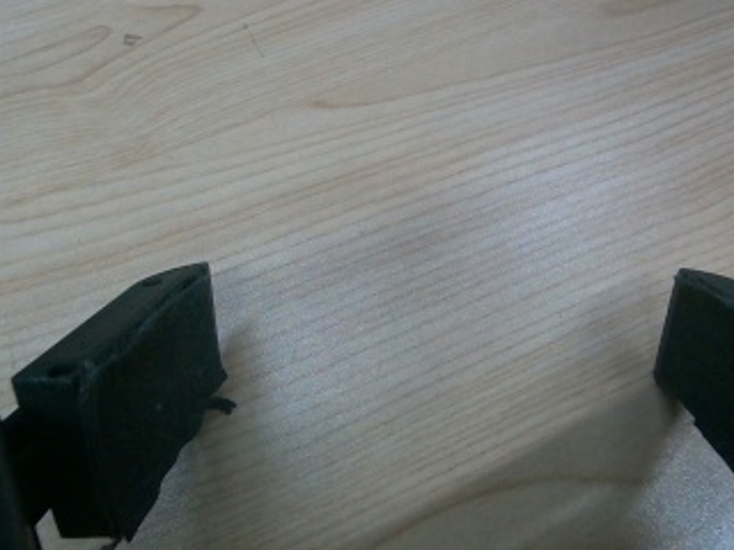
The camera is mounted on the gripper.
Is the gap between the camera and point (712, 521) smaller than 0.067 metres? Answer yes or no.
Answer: no
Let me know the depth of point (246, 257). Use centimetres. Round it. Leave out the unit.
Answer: 20
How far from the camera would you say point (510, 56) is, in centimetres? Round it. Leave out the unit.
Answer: 25
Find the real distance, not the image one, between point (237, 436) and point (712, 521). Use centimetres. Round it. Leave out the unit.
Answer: 12
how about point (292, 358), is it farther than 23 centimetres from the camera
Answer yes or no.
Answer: no
